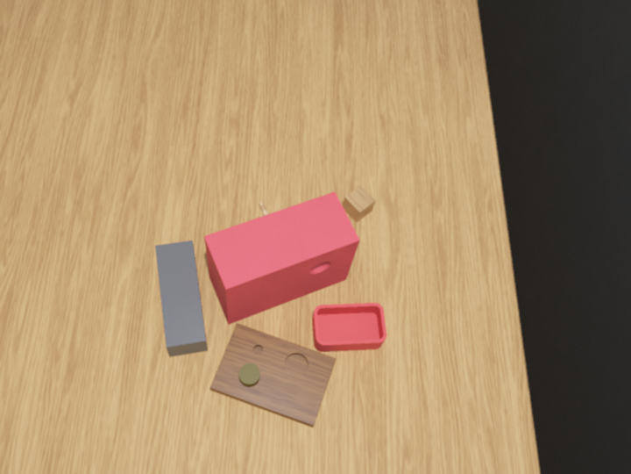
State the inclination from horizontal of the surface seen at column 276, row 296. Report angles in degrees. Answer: 90 degrees.
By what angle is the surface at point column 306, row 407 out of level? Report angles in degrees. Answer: 0 degrees.
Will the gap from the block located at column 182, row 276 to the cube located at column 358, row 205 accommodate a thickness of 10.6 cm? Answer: Yes.
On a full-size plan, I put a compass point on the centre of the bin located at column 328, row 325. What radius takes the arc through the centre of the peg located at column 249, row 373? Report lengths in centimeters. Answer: 11.5 cm.
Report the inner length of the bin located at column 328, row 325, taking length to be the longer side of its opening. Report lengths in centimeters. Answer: 6.7 cm.
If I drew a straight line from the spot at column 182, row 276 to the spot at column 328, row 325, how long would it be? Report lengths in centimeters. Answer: 16.1 cm.
